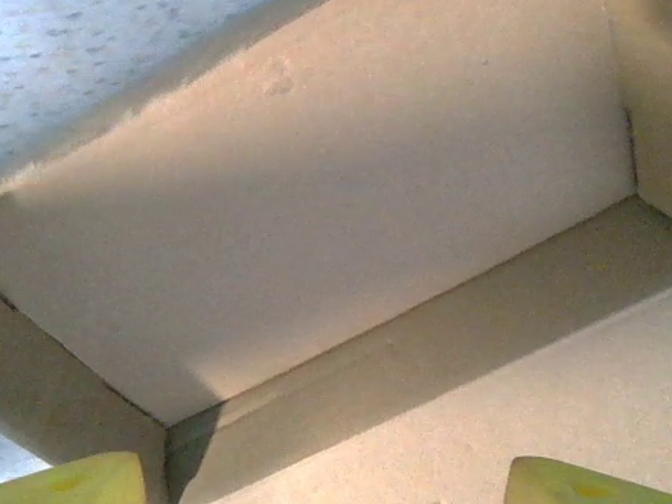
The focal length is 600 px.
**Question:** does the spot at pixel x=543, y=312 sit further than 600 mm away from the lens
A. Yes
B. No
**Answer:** B

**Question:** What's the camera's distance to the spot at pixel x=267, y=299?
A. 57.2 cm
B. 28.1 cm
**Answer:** B

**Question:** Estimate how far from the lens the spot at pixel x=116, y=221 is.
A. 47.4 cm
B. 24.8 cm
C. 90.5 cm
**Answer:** B

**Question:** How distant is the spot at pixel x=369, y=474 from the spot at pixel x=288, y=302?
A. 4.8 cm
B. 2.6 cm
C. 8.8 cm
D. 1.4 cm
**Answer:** C

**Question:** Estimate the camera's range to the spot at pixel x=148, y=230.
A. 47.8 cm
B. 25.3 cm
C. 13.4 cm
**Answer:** B

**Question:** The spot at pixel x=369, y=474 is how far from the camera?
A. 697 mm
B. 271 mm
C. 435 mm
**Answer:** B

